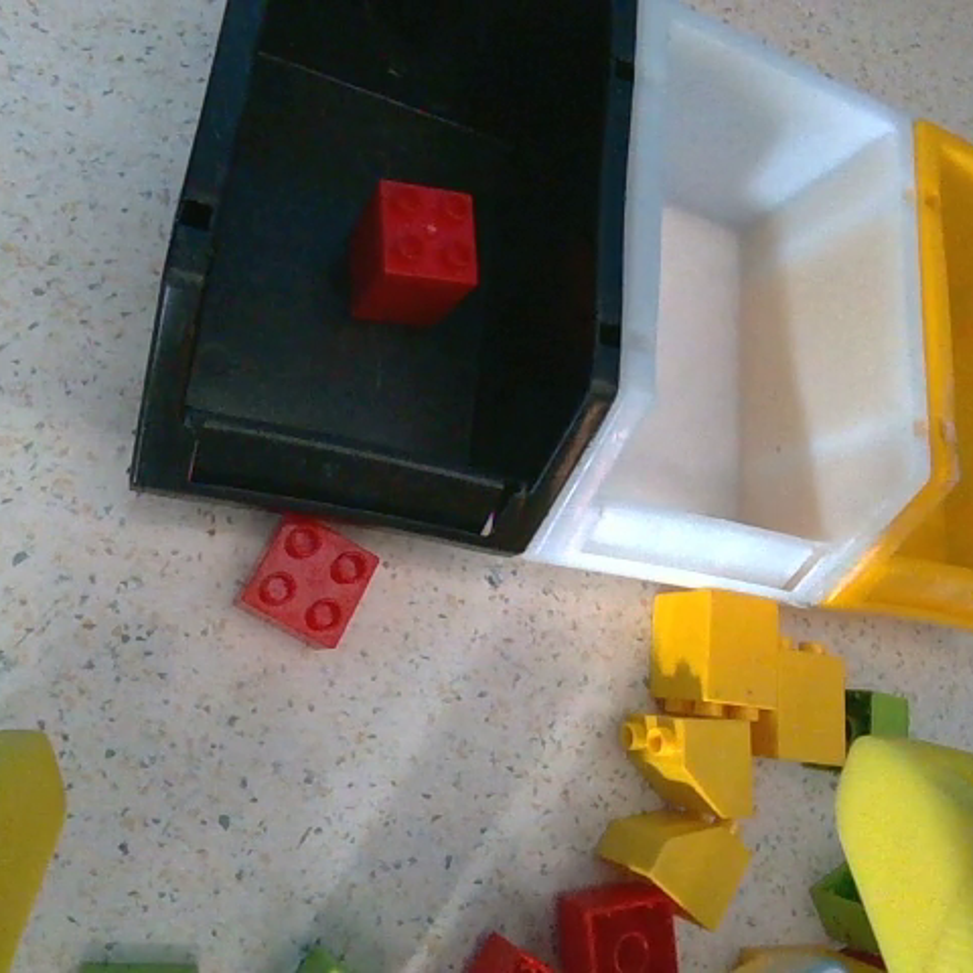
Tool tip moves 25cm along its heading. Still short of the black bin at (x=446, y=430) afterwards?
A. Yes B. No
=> B
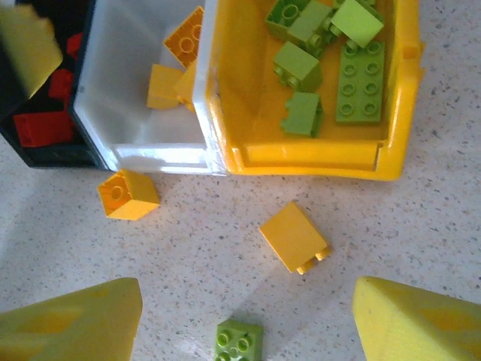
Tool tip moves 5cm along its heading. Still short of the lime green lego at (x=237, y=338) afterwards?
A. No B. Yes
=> B
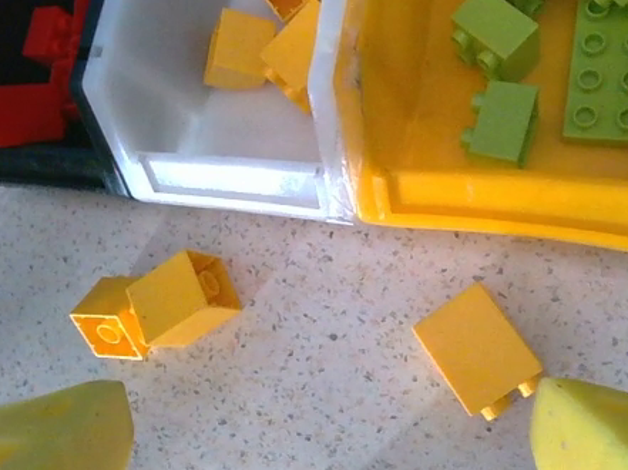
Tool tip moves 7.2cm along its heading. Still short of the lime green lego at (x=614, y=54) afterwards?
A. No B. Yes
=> B
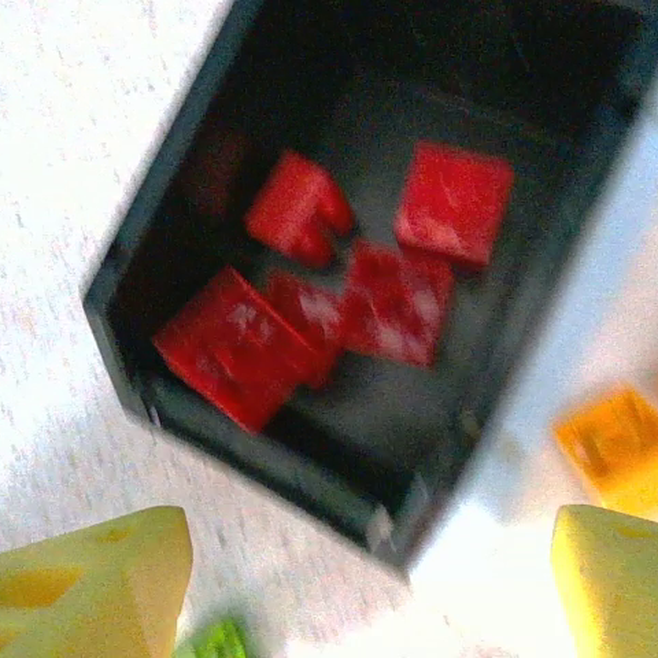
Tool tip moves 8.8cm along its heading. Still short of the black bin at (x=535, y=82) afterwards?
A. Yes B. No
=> A
